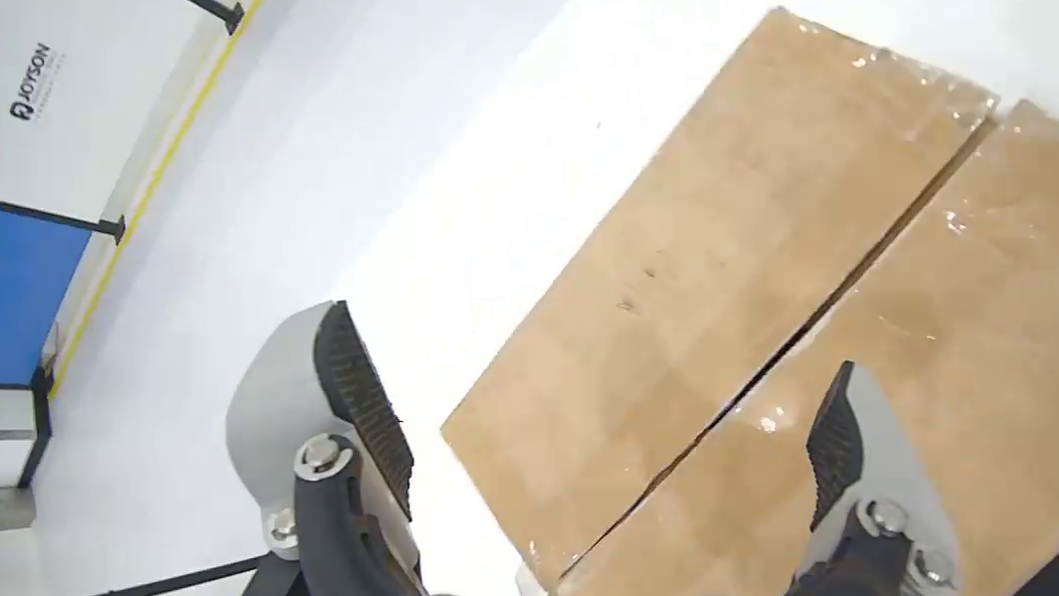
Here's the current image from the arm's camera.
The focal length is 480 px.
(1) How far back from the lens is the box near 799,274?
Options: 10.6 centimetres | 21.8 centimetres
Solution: 21.8 centimetres
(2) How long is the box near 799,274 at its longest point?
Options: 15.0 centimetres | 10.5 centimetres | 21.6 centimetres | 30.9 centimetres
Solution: 30.9 centimetres
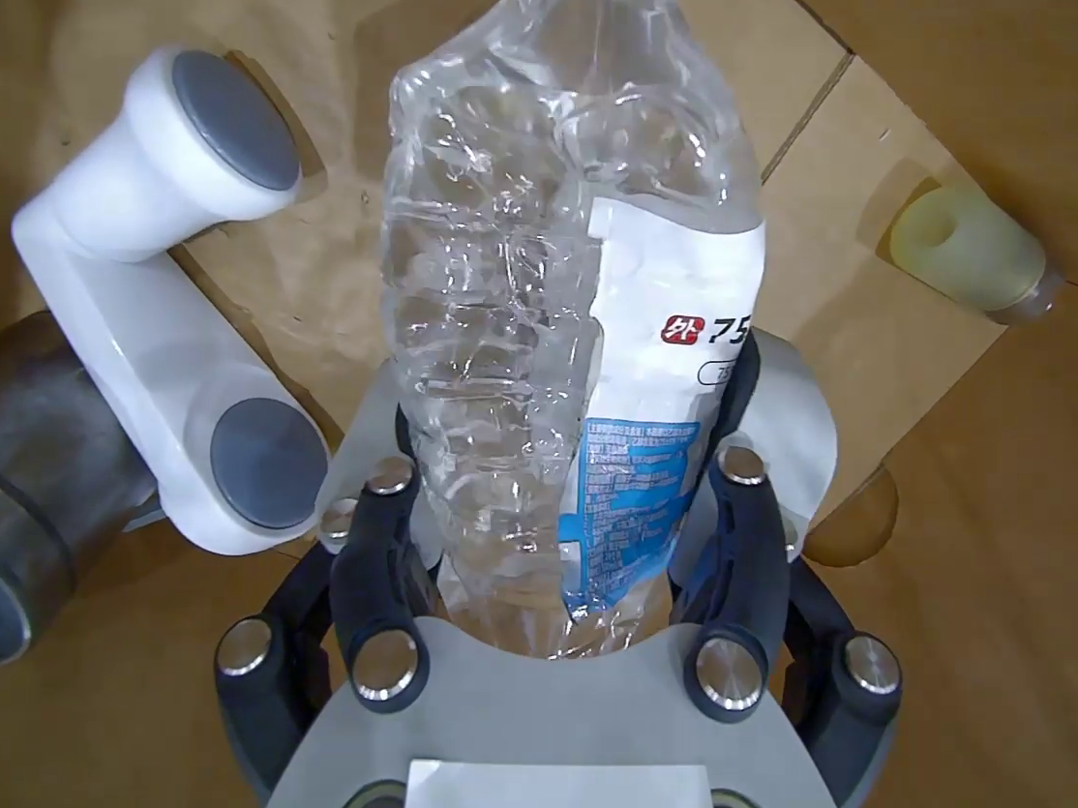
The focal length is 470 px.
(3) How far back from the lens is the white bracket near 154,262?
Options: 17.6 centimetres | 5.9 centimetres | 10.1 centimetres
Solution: 10.1 centimetres
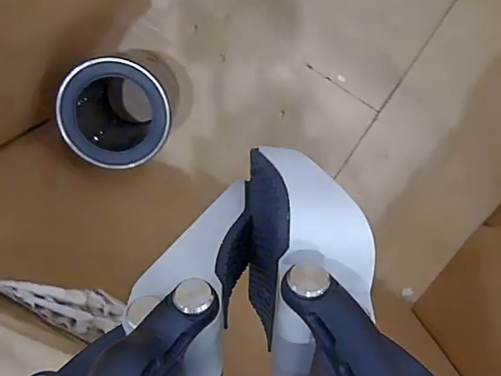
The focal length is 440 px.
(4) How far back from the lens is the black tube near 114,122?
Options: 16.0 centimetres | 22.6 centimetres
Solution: 22.6 centimetres
